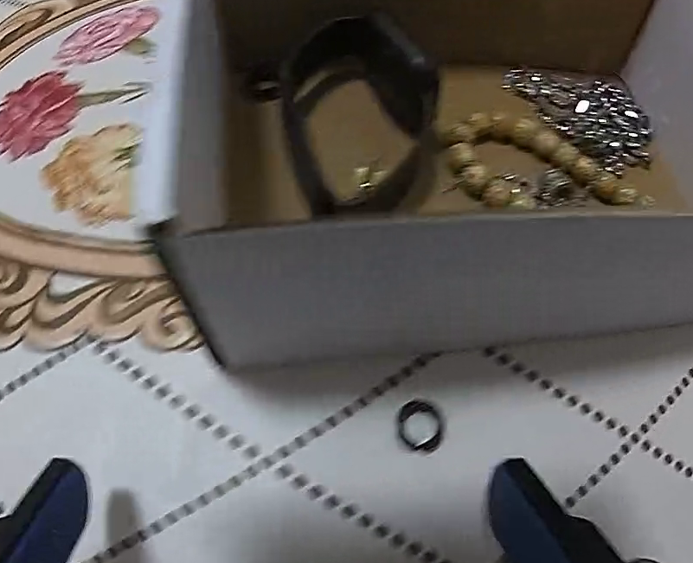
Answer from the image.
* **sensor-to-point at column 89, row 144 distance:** 0.174m
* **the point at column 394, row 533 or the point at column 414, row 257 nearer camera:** the point at column 414, row 257
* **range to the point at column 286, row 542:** 0.121m
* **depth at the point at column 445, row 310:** 0.119m
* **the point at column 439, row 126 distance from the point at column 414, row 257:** 0.105m
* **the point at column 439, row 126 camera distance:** 0.181m
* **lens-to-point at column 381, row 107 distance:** 0.184m
